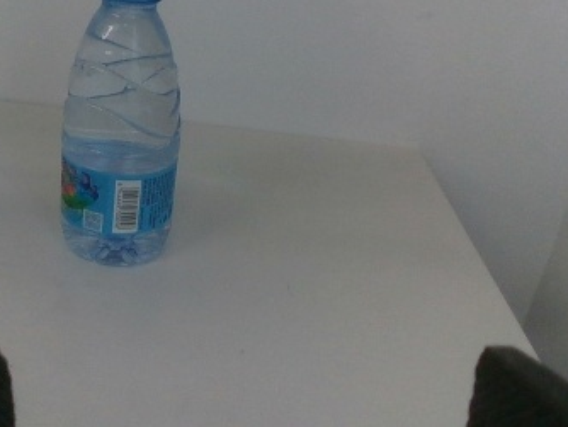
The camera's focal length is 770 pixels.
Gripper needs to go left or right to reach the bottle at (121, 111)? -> For the bottle at (121, 111), it's left.
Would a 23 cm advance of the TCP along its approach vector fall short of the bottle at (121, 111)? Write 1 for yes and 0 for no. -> 1
